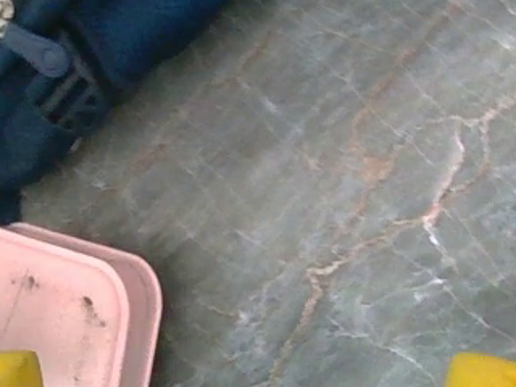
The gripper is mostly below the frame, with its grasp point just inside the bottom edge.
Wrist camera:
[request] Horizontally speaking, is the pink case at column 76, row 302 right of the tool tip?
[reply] no
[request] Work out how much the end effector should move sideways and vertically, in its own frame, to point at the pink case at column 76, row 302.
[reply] 60mm left, 79mm down
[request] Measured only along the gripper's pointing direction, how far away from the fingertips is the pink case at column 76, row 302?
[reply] 112mm
